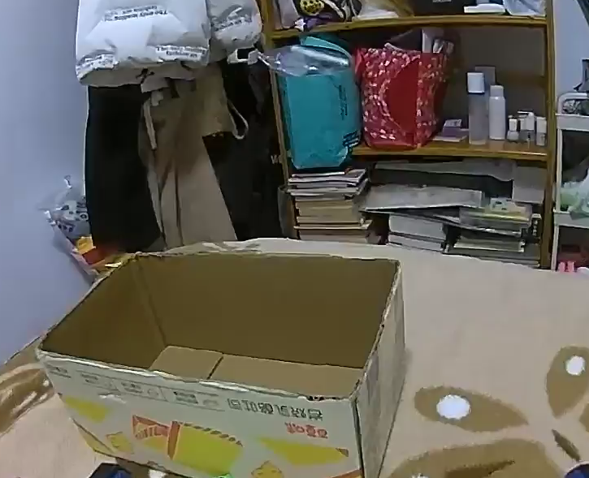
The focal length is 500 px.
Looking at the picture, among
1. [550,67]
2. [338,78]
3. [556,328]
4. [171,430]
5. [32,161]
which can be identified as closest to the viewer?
[171,430]

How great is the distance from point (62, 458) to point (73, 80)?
126.6 cm

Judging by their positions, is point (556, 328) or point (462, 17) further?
point (462, 17)

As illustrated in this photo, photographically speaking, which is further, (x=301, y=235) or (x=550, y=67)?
(x=301, y=235)

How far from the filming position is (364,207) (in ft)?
4.234

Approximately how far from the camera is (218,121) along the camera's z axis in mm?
1314

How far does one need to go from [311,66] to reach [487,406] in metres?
0.970

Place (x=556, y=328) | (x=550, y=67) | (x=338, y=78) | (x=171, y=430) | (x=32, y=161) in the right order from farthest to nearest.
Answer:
1. (x=32, y=161)
2. (x=338, y=78)
3. (x=550, y=67)
4. (x=556, y=328)
5. (x=171, y=430)

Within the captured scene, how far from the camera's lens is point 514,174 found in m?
1.157

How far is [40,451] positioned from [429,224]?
1.066 m

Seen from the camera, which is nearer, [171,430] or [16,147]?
[171,430]

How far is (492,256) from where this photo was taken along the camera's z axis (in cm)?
122.0

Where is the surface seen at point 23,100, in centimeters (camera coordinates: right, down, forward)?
(-75.3, -41.1, 121.9)

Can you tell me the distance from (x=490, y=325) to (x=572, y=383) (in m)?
0.116

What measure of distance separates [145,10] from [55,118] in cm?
53.5

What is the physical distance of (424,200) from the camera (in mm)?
1238

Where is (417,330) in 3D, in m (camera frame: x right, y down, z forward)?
(0.119, 0.088, 0.473)

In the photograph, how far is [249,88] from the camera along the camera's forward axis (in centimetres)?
141.3

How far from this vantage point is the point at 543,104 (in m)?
1.200

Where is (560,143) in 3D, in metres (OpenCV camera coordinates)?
(0.580, -0.234, 0.993)

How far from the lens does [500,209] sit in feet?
3.862

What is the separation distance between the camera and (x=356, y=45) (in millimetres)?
1177

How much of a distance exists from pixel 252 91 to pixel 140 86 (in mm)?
355
